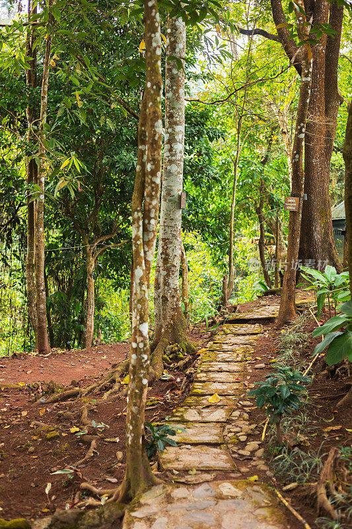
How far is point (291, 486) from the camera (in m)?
2.08
